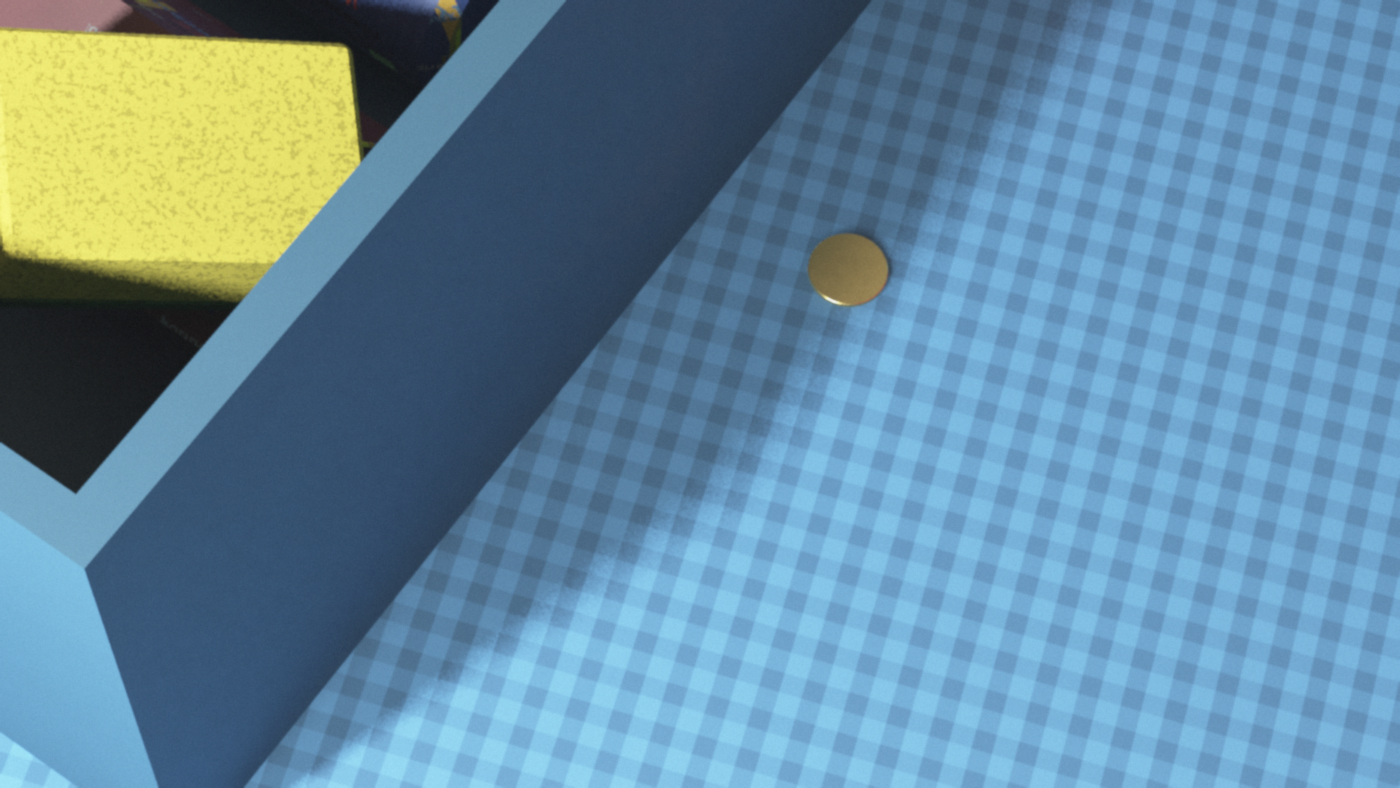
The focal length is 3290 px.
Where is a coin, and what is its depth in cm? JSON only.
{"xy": [847, 270], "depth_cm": 101.5}
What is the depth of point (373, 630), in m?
0.960
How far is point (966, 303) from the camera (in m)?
1.014
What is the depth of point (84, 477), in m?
0.974
